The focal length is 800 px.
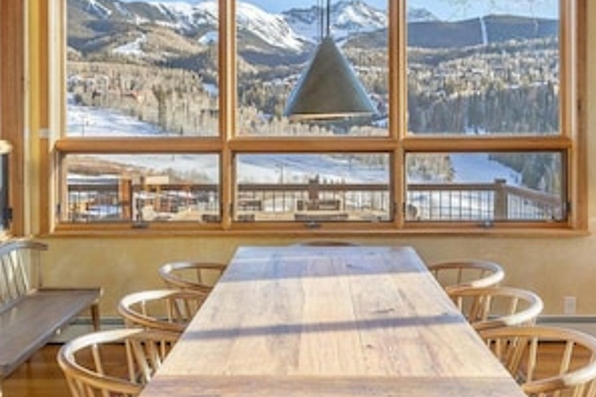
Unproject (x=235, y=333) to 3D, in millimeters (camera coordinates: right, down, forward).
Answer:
(-200, 432, 2565)

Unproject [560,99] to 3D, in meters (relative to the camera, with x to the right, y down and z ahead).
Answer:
(1.77, -0.67, 5.35)

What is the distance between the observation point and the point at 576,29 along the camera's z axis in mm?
5195

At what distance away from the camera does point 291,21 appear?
17.5 feet

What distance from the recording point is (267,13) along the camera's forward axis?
210 inches

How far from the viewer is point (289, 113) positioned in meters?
3.85

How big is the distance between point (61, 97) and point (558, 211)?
3.43 metres

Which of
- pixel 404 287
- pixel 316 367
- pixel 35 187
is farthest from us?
pixel 35 187

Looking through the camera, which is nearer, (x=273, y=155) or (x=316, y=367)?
(x=316, y=367)

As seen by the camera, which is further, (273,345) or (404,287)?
(404,287)

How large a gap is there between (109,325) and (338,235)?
64.2 inches

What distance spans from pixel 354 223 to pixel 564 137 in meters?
1.51

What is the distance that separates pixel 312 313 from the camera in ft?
9.32

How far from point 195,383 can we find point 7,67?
11.6 ft

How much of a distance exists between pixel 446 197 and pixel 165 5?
2.29 m

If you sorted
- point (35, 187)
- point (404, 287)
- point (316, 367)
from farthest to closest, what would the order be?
point (35, 187) → point (404, 287) → point (316, 367)

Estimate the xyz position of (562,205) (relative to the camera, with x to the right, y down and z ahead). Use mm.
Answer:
(1771, 43, 5352)

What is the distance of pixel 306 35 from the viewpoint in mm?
5338

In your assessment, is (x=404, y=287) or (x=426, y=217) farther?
(x=426, y=217)

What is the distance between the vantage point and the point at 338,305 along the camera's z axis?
2.97 metres

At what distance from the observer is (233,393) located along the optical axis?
2.00 meters

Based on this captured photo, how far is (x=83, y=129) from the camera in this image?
5332 mm

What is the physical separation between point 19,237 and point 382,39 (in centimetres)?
271
